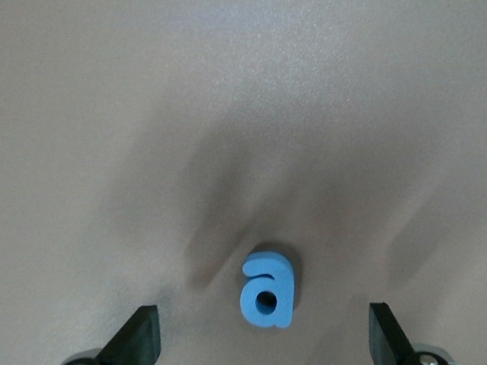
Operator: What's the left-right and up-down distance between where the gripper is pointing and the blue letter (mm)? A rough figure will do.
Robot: right by 2 mm, up by 7 mm
